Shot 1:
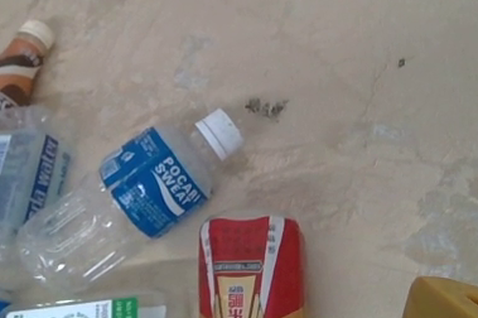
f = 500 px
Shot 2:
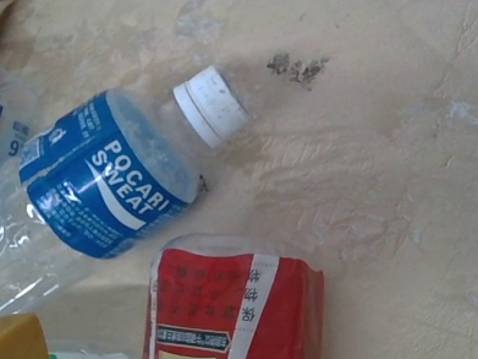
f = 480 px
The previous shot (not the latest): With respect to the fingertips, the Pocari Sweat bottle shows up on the left side of the frame.
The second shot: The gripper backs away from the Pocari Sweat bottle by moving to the right.
